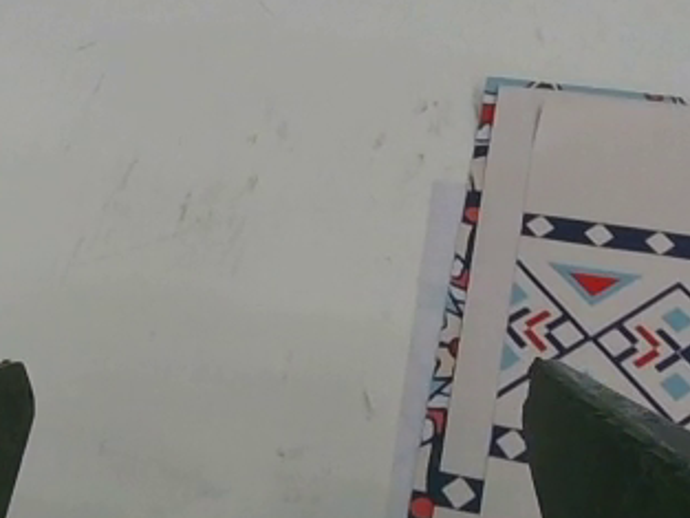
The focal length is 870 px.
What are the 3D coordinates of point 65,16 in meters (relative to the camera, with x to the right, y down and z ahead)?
(-0.121, -0.104, 0.364)

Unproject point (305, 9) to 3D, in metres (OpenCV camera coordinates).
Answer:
(-0.017, -0.103, 0.360)

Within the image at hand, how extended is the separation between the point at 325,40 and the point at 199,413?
0.549 feet

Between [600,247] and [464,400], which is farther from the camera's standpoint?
[600,247]

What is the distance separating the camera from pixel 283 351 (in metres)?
0.262

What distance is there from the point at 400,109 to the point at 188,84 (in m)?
0.083

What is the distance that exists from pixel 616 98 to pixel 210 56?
0.507 feet

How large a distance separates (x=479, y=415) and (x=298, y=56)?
16.6 centimetres

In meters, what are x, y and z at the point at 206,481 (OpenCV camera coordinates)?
(-0.039, 0.062, 0.238)

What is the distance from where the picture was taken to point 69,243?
290 mm

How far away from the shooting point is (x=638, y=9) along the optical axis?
1.151ft

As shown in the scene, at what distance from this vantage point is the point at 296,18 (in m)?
0.356

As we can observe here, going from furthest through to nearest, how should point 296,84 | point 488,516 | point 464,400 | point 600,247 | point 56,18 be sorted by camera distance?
point 56,18, point 296,84, point 600,247, point 464,400, point 488,516

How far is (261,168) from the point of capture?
30.7cm

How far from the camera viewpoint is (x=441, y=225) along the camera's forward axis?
11.39 inches

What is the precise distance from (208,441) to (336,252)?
0.076 meters

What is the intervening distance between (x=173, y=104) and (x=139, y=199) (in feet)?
0.157

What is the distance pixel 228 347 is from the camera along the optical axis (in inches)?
10.37

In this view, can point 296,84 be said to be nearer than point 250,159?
No

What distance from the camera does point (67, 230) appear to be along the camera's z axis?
11.54 inches

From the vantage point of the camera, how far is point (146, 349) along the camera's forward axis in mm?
264

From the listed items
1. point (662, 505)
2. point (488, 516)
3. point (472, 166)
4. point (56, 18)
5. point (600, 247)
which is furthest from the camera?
point (56, 18)

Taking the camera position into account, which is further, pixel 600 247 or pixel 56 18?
pixel 56 18
